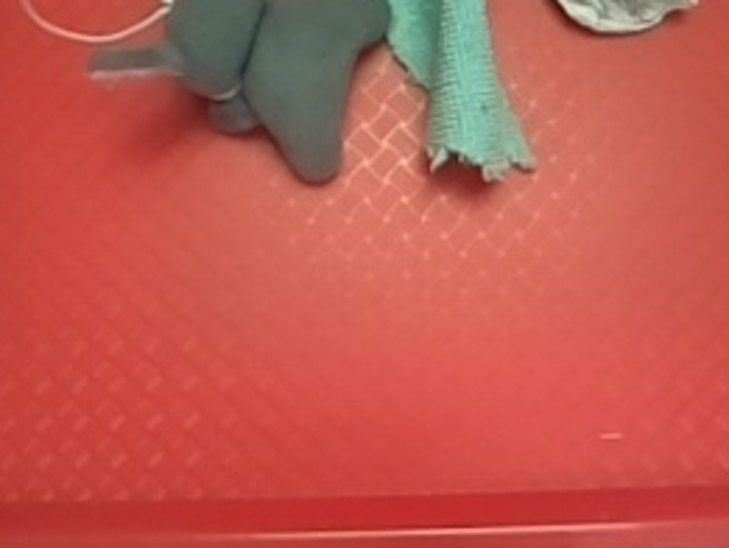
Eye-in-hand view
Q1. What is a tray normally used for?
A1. A tray is normally used for holding or carrying things such as food and dishes.

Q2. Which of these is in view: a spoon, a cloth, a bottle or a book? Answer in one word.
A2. Cloth

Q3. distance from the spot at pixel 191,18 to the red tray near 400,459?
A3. 13.9cm

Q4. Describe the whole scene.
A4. A red surface with a woven-looking pattern and a raised edge fills most of the view. Along the top are a dark grey, smooth object, a piece of green fabric with a ragged end, and part of a crumpled, pale silvery item. A thin white cord curves in at the top left.

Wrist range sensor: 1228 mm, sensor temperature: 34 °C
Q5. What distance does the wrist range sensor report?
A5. 1228 mm

